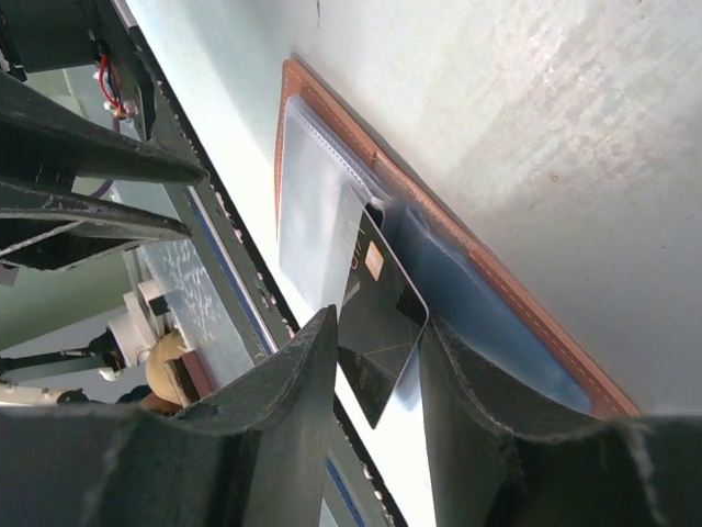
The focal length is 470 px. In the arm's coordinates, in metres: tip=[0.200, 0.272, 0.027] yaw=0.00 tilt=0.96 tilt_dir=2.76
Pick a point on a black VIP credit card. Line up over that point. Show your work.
Black VIP credit card: pixel (383, 313)
Spot straight below the gripper: (388, 311)
Offset right in the picture ≈ -0.003 m
Offset up in the picture ≈ -0.003 m
Picture right, in the arm's axes = (cos(yaw), sin(yaw)) = (cos(0.00), sin(0.00)) = (1.000, 0.000)
Picture up, in the arm's axes = (-sin(yaw), cos(yaw)) = (0.000, 1.000)
Move = offset right × picture right + offset up × picture up = -0.003 × (1.000, 0.000) + (-0.003) × (0.000, 1.000) = (-0.003, -0.003) m
New position = tip + move = (0.200, 0.272) + (-0.003, -0.003) = (0.197, 0.269) m
Length of the move = √((-0.003)² + (-0.003)²) = 0.004 m
Lined up already (within 0.02 m)? 0.004 < 0.02, so yes
